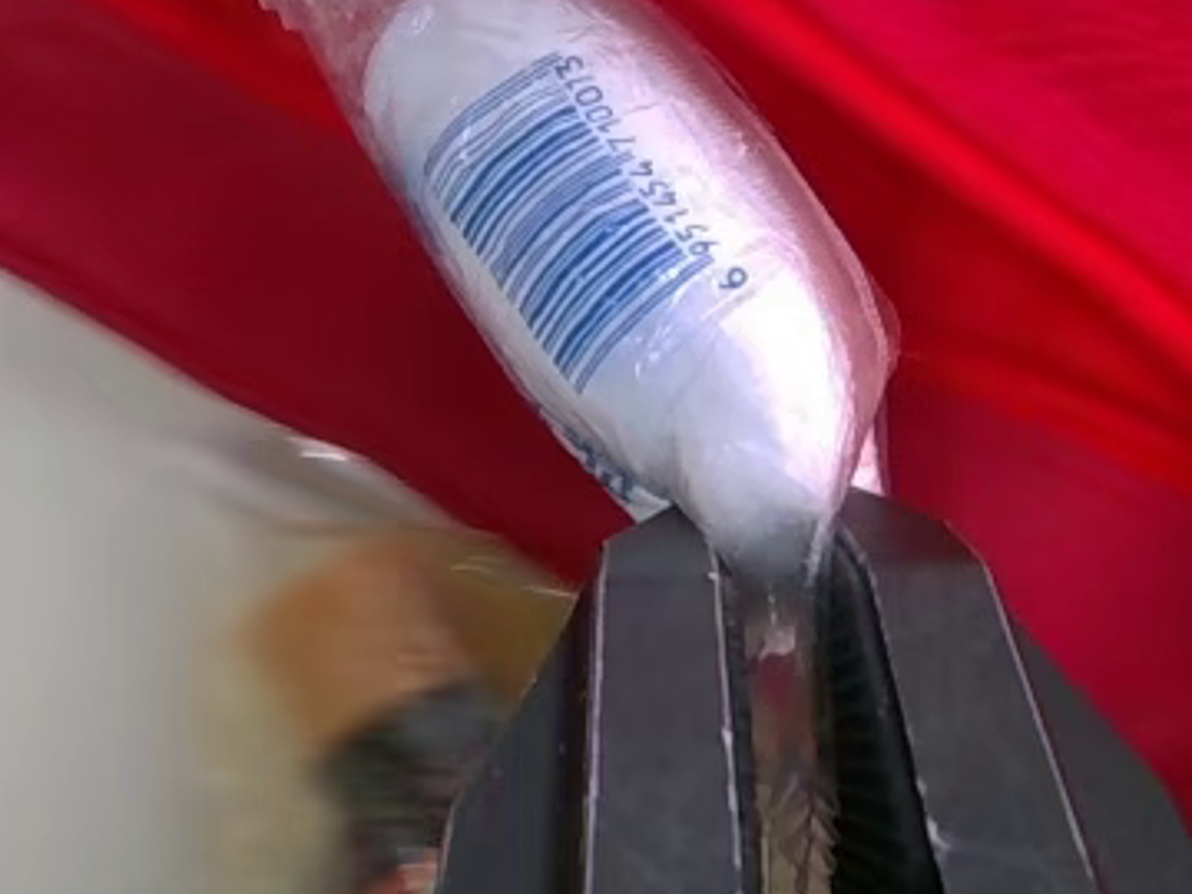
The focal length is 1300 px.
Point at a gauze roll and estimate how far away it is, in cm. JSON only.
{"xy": [657, 276], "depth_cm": 9.4}
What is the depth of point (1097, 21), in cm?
12.7
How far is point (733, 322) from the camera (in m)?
0.091
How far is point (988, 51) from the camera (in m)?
0.124
